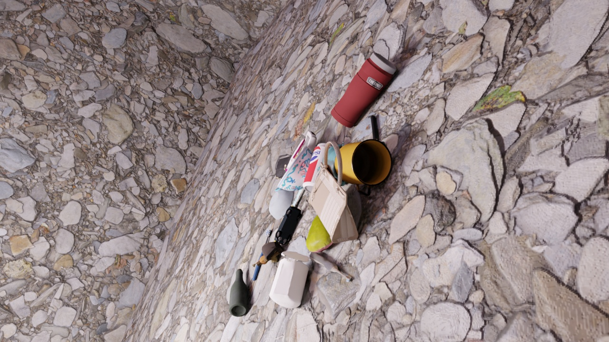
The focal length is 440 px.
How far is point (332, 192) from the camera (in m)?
0.95
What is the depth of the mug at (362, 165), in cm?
98.6
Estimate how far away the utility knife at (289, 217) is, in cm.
130.5
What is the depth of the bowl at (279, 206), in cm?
139.4
